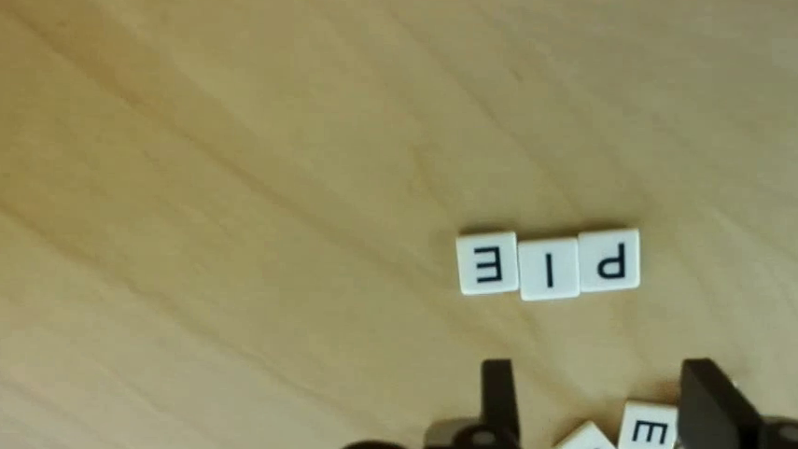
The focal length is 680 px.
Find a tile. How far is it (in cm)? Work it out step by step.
Location: (550, 280)
Opposite edges: (546, 240), (551, 299)
Span in the image = sqrt((551 - 546)^2 + (299 - 240)^2) = 59 px
True span: about 1.9 cm
Depth = focal length * true span / span in the image = 680 * 1.9 / 59 = 21.9 cm
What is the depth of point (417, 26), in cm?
19.5
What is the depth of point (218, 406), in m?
0.235
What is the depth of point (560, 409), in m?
0.233
